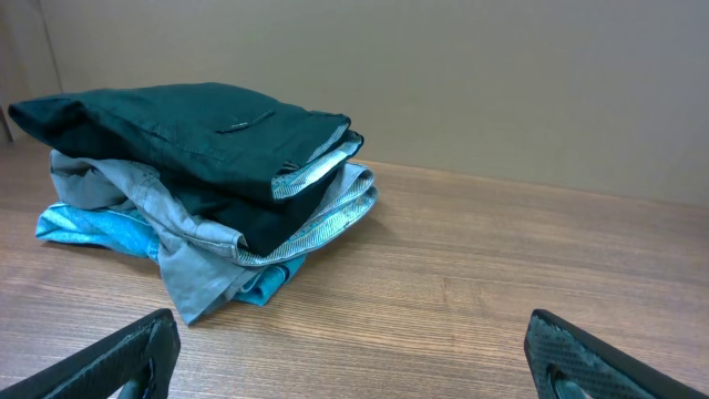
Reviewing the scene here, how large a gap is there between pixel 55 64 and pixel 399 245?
2.054ft

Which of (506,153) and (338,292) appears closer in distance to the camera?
(338,292)

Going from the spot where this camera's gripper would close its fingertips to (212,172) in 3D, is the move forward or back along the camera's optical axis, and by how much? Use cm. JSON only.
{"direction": "forward", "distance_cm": 17.4}

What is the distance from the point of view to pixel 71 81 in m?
0.59

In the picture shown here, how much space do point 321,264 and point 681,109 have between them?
593mm

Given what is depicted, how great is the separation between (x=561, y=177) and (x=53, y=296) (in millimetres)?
692

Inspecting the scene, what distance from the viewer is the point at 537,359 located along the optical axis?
9.0cm

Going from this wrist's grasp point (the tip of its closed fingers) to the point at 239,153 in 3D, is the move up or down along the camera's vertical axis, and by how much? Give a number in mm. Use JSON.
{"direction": "up", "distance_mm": 71}

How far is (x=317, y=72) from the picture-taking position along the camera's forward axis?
0.56 meters

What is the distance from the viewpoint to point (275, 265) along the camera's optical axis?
32.2 centimetres

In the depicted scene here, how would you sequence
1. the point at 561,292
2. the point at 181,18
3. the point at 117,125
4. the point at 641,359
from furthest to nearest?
the point at 181,18
the point at 561,292
the point at 641,359
the point at 117,125

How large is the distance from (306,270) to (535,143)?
17.36 inches

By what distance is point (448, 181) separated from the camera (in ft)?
1.93

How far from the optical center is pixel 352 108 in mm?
580

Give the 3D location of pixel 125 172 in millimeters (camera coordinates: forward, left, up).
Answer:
(291, 188, 23)

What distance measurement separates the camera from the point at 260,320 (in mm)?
302

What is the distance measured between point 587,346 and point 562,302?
347 millimetres

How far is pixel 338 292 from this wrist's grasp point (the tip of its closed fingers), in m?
0.25

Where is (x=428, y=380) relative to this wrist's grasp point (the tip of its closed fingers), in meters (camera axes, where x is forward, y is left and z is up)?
(0.176, -0.056, -0.103)

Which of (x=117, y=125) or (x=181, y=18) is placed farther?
(x=181, y=18)

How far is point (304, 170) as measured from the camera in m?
0.35

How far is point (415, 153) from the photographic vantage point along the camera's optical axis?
61.0cm

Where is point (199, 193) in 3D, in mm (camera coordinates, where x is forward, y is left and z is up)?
(280, 121, 6)

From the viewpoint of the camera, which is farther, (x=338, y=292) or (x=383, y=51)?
(x=383, y=51)

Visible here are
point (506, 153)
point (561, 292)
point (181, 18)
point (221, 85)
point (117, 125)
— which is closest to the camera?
point (117, 125)

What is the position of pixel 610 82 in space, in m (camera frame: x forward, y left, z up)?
(0.529, -0.380, 0.175)

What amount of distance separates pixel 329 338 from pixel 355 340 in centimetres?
2.1
